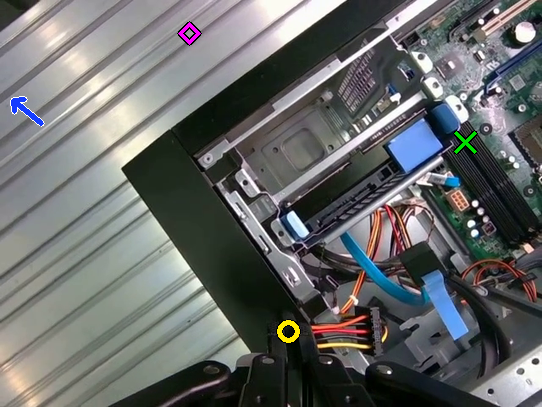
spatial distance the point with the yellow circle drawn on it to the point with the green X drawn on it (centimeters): 28.6
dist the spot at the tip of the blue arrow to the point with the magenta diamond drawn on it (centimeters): 20.7
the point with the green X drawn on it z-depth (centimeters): 32.5
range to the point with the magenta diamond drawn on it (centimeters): 35.6
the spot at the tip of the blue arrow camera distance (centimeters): 36.3
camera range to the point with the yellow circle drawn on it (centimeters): 13.9
